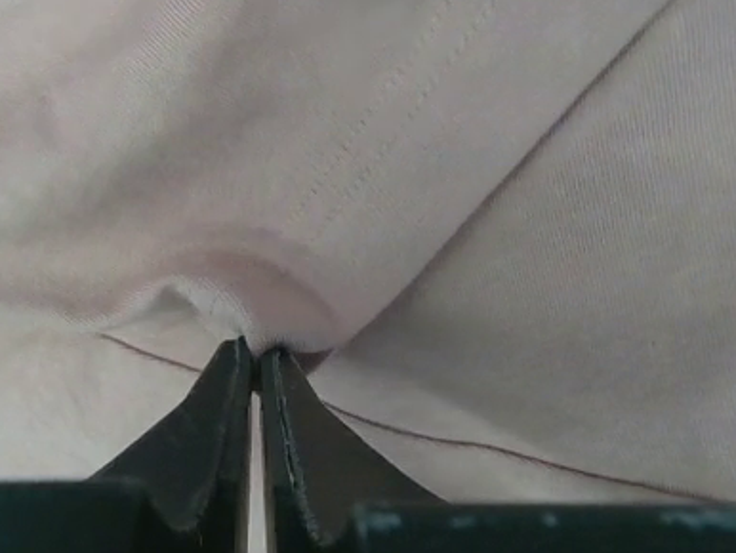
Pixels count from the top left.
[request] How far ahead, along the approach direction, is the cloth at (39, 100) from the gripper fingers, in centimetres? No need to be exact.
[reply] about 5 centimetres
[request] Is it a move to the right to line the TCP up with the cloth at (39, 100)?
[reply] nope
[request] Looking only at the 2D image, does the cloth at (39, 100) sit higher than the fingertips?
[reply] yep
